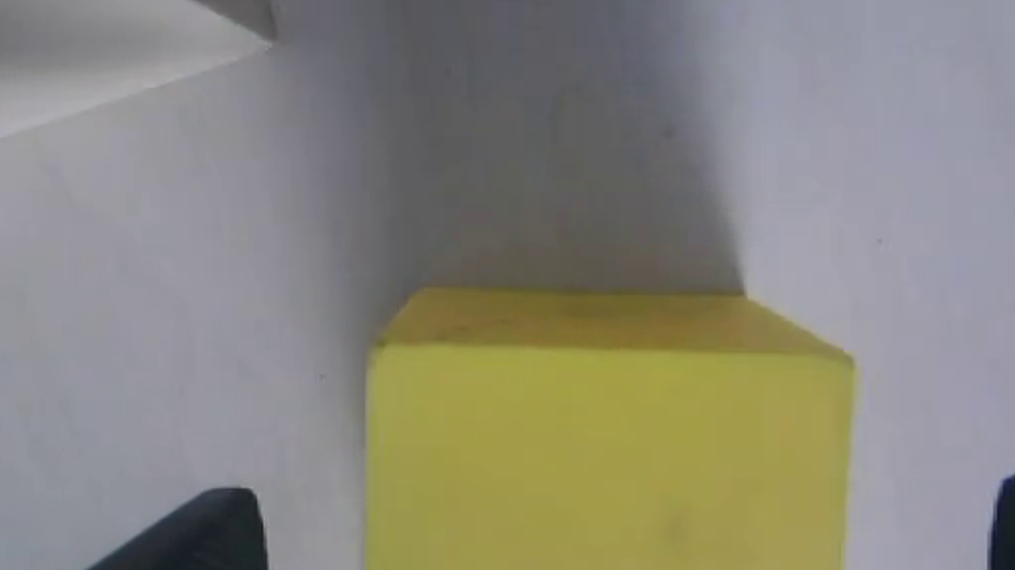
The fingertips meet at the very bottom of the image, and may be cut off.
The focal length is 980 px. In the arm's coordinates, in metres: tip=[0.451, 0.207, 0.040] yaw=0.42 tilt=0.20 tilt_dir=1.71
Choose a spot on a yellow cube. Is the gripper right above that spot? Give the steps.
Yellow cube: pixel (609, 473)
Going straight down, the gripper lands at: (628, 555)
Error right in the image ≈ -0.002 m
Error up in the image ≈ 0.010 m
Image right, in the arm's axes = (cos(yaw), sin(yaw)) = (cos(0.42), sin(0.42)) = (0.913, 0.408)
Image up, in the arm's axes = (-sin(yaw), cos(yaw)) = (-0.408, 0.913)
Move = error right · image right + error up · image up = -0.002 · (0.913, 0.408) + 0.010 · (-0.408, 0.913) = (-0.006, 0.008) m
Goal = tip + move = (0.451, 0.207) + (-0.006, 0.008) = (0.445, 0.215) m
Length of the move = √((-0.006)² + 0.008²) = 0.010 m
Lined up (within 0.02 m)? 0.010 < 0.02, so yes
